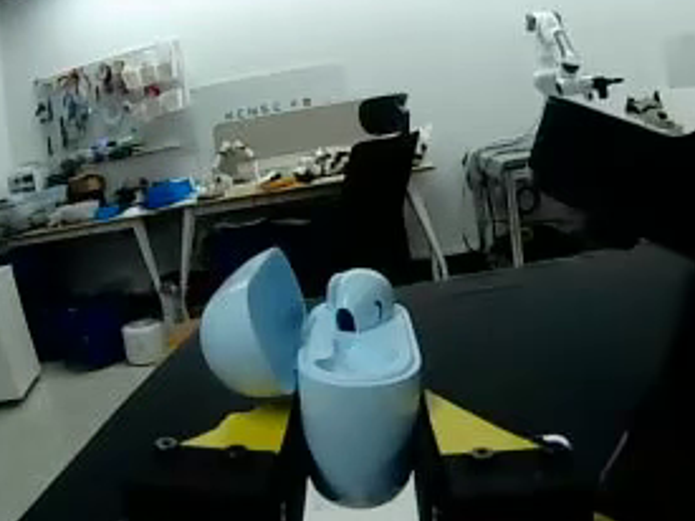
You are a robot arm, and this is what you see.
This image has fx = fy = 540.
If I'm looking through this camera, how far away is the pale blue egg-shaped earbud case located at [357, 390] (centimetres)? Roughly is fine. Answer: 9
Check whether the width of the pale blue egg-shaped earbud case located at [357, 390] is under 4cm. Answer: yep
